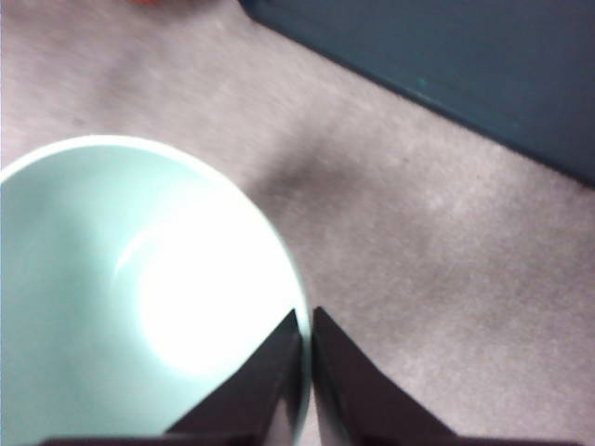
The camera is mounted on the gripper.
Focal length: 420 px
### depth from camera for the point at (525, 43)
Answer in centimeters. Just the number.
20.3

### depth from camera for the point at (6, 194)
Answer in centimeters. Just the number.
12.8

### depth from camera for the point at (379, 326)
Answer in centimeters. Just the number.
20.0

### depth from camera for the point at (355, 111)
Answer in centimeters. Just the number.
21.9

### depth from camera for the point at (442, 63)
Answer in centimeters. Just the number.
21.0

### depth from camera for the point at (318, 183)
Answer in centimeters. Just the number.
21.7

